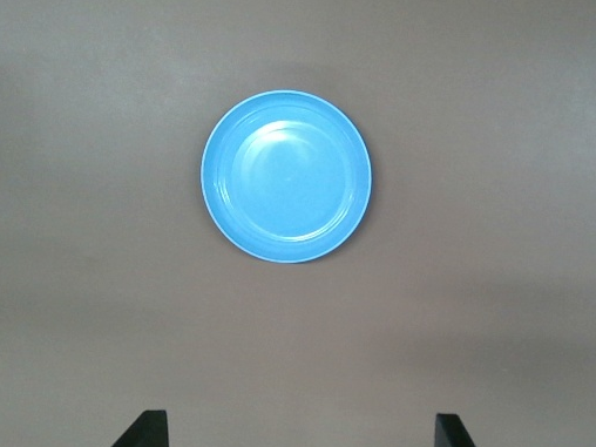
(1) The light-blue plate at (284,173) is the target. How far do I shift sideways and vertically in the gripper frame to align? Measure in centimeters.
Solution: 4.7 centimeters left, 11.6 centimeters up
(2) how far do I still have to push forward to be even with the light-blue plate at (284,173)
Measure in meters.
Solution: approximately 0.397 meters
